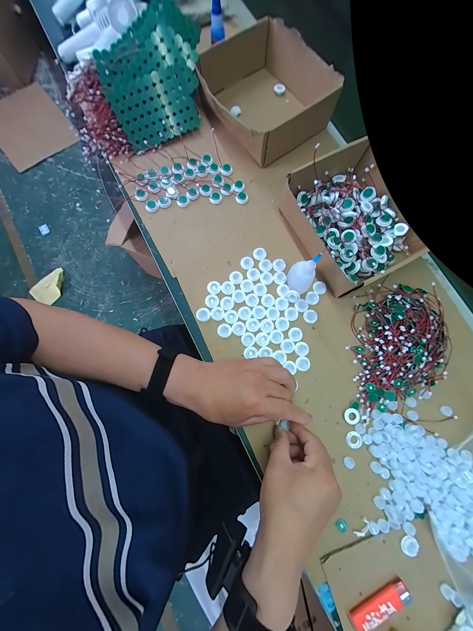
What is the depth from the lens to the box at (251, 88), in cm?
41.5
